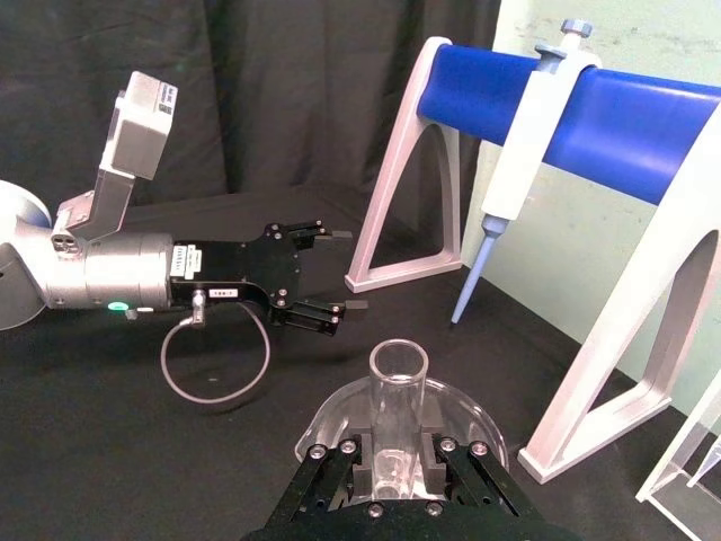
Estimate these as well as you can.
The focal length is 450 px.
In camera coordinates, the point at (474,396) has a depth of 0.40 meters.
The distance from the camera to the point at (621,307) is 0.27 meters.
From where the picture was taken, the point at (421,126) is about 0.46 meters away.
